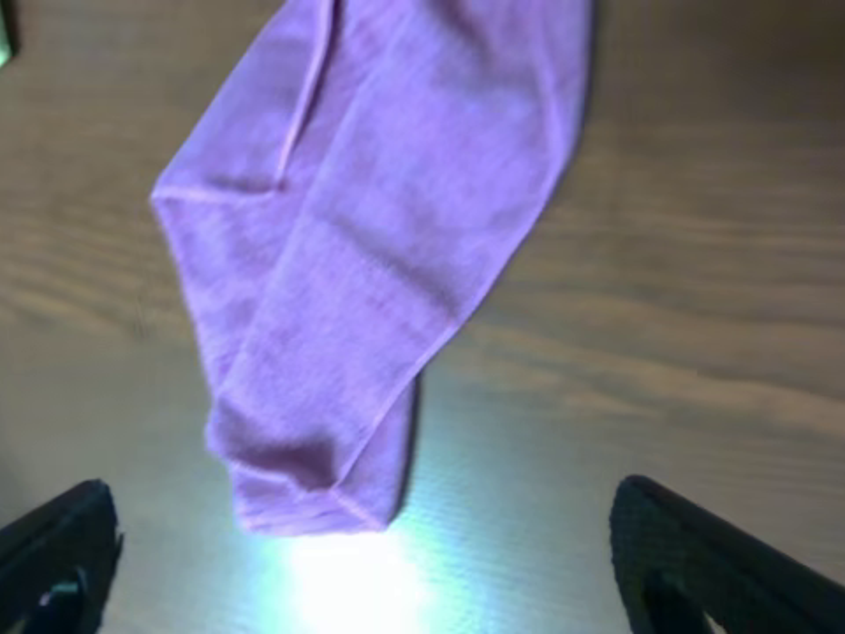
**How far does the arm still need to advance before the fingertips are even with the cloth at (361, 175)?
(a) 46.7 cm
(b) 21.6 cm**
(b)

